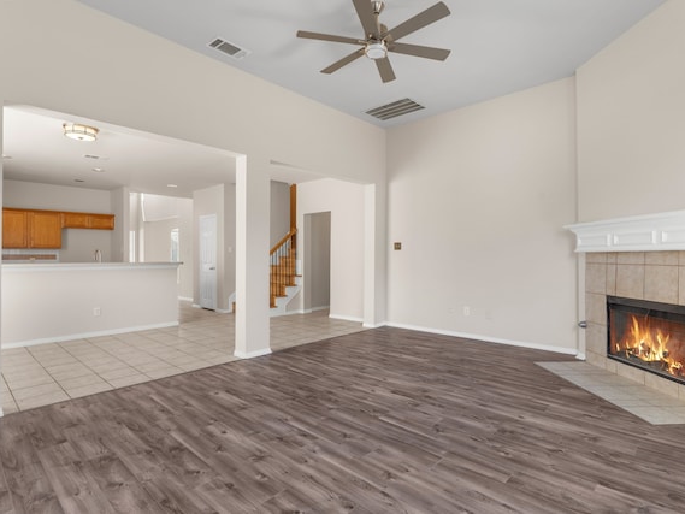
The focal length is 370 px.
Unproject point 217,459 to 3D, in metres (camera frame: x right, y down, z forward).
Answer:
(-0.77, 1.24, 2.24)

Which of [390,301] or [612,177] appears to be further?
[390,301]

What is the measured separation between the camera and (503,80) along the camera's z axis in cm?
463

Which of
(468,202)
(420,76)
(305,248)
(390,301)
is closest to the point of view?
(420,76)

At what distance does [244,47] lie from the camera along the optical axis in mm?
3886

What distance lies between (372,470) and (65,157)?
22.2 feet

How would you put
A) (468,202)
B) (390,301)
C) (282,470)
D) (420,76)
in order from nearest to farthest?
(282,470)
(420,76)
(468,202)
(390,301)

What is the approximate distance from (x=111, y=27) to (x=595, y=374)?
5796mm

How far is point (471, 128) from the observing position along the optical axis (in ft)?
17.8

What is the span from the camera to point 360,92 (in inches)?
194

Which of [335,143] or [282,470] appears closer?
[282,470]

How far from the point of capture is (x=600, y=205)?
161 inches

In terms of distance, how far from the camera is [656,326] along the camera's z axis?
347 cm

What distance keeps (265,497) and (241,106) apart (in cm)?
401

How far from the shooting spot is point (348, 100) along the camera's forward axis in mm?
5211

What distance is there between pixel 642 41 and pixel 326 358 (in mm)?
4628

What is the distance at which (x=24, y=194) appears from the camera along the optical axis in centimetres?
766

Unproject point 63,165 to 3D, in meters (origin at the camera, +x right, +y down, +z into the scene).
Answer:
(-4.99, -1.64, 6.50)

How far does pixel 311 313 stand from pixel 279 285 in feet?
3.20

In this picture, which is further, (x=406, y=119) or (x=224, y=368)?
(x=406, y=119)

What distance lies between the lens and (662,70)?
3.36 metres

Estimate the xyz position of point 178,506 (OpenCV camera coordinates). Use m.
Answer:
(-0.81, 1.24, 1.81)

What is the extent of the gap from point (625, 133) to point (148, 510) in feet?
16.5
